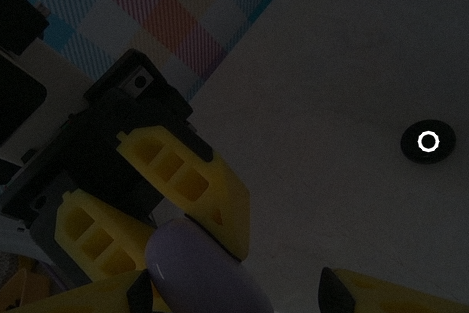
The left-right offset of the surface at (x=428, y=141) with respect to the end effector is 20 centimetres to the right.
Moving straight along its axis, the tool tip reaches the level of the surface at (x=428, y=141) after 22 centimetres.
